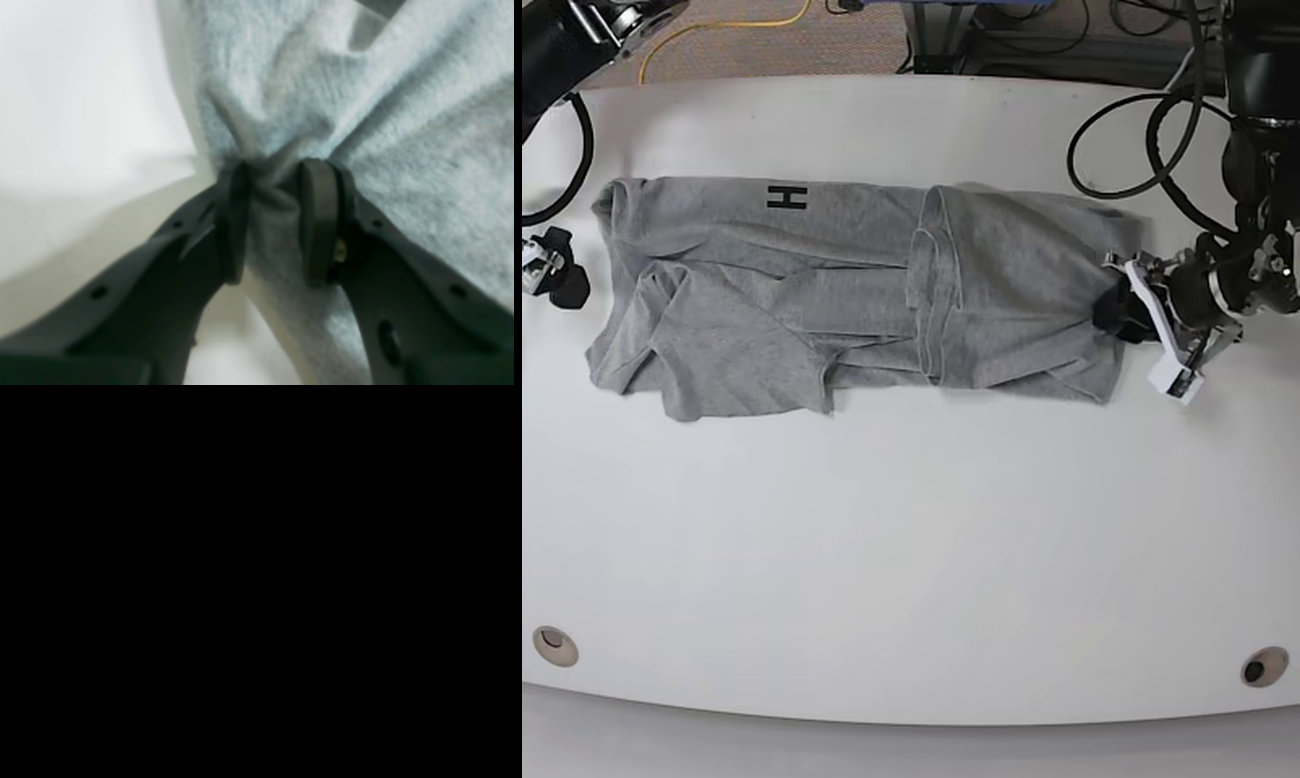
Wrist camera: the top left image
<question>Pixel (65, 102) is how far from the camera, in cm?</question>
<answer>10.5 centimetres</answer>
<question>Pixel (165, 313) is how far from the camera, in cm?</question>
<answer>7.0 centimetres</answer>
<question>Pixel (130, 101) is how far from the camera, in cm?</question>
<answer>11.0 centimetres</answer>
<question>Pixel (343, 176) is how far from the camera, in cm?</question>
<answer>8.5 centimetres</answer>
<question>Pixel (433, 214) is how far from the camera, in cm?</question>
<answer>11.1 centimetres</answer>
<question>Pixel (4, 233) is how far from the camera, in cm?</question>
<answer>10.3 centimetres</answer>
